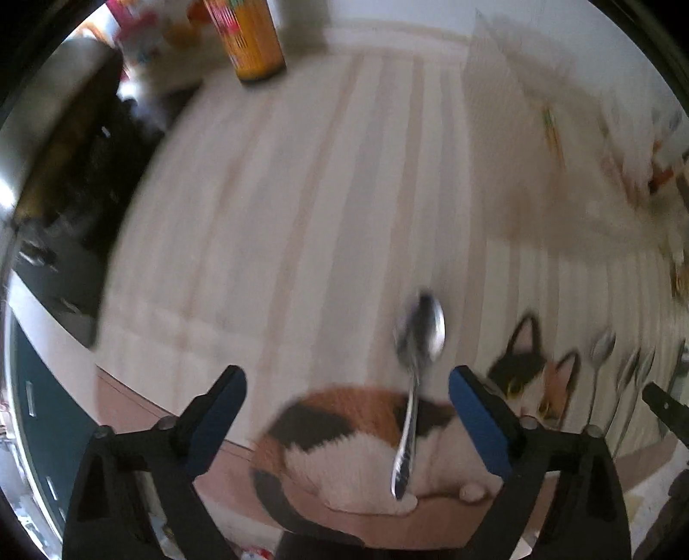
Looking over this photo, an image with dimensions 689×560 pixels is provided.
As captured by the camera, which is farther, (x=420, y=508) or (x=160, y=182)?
(x=160, y=182)

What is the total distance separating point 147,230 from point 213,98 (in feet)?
0.623

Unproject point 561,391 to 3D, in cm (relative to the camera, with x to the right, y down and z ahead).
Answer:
(17.9, 8.3, 15.3)

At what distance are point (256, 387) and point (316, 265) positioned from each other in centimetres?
9.7

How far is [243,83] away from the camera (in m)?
0.237

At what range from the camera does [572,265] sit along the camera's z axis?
0.174 metres

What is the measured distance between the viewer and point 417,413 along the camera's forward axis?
16.1 centimetres

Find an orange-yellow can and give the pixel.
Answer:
(254, 38)

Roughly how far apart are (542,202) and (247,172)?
0.895 feet

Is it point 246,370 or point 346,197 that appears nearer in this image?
point 246,370

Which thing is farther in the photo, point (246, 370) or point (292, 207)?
point (292, 207)

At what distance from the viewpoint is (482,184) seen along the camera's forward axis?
19.2cm

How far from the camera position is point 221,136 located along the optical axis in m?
0.218

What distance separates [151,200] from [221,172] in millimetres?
91

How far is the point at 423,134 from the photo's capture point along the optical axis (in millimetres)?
204

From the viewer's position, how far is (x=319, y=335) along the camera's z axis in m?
0.175

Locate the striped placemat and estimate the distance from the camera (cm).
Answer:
[301, 215], 19.3 cm

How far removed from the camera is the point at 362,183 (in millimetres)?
196

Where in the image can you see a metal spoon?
[415, 379]

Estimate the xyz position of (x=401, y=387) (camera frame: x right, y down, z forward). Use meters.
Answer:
(0.037, 0.064, 0.165)
